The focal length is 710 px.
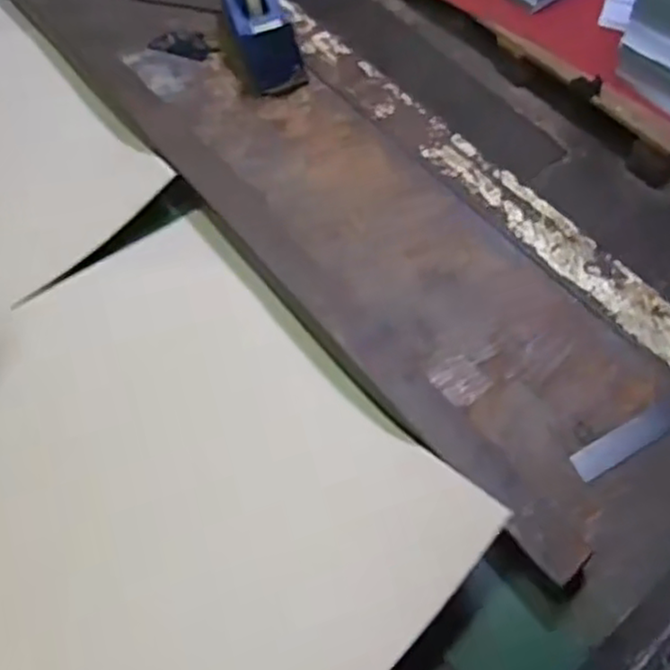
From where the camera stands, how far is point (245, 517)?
2.570 feet

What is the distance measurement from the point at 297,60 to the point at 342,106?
0.235ft

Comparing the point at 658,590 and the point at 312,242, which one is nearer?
the point at 658,590

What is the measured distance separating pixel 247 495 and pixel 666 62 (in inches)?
56.32

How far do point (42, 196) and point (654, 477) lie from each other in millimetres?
628

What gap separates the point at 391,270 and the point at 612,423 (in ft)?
0.788

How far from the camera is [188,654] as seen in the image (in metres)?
0.733

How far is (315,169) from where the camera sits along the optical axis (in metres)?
0.732

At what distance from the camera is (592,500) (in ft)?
1.750

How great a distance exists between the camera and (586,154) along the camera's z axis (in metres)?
1.812

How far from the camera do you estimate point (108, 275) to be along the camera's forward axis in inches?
31.10

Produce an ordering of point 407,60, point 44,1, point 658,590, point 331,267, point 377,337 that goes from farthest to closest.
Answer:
point 407,60 → point 44,1 → point 331,267 → point 377,337 → point 658,590

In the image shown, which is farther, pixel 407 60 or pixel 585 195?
pixel 407 60

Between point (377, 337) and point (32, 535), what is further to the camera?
point (32, 535)

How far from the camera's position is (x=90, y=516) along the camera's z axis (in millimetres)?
741

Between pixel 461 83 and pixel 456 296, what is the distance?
163.1 centimetres

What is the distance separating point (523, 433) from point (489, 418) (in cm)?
3.0

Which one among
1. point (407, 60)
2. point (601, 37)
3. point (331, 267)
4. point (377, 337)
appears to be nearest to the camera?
point (377, 337)

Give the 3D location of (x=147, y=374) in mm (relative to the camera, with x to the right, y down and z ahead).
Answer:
(-194, 38, 804)

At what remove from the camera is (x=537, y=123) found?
6.128 ft

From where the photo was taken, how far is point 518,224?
67.1cm

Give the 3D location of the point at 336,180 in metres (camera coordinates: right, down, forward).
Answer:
(0.005, -0.161, 0.722)

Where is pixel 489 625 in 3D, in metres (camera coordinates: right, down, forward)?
(0.110, 0.197, 0.498)
